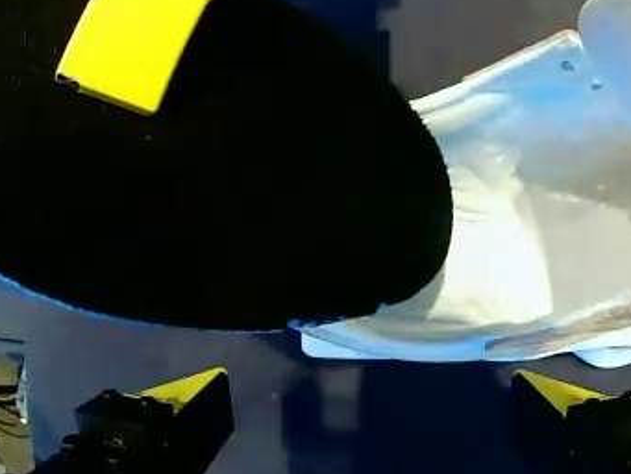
* **lens-to-pixel (x=541, y=432) distance:** 79 mm.
* **sensor-to-pixel (x=308, y=437) distance:** 189 mm.
* **pixel (x=115, y=2) distance from viewpoint:** 53 mm.
* **d(pixel (x=541, y=432), pixel (x=567, y=293)):** 101 mm.
* **distant one of pixel (x=457, y=71), pixel (x=504, y=421):** Pixel (x=457, y=71).
* **range to pixel (x=567, y=293):** 156 mm.
* **Euclidean distance pixel (x=419, y=62) to pixel (x=457, y=71):** 26 mm.
* **pixel (x=419, y=62) depth estimate:** 228 mm.
